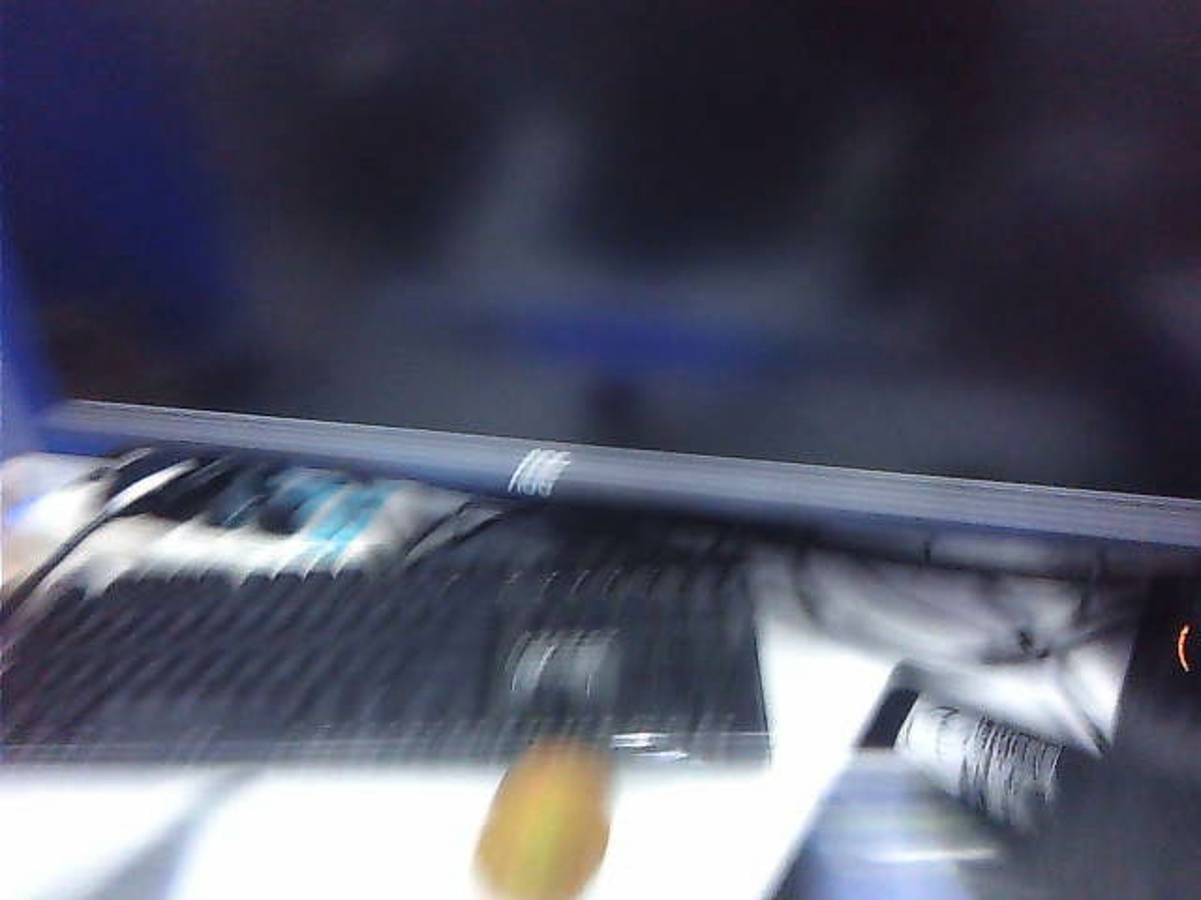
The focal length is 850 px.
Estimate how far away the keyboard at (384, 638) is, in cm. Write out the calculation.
Physical span ≈ 42.7 cm
Opposite edges: (15, 639), (755, 637)
Apparent span = √((755 - 15)² + (639 - 637)²) = 740 px
Distance from the camera = focal length × physical span / apparent span = 850 × 42.7 / 740 = 49.0 cm
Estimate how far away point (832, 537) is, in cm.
59.6
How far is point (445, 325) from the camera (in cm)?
41.4
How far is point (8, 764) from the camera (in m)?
0.444
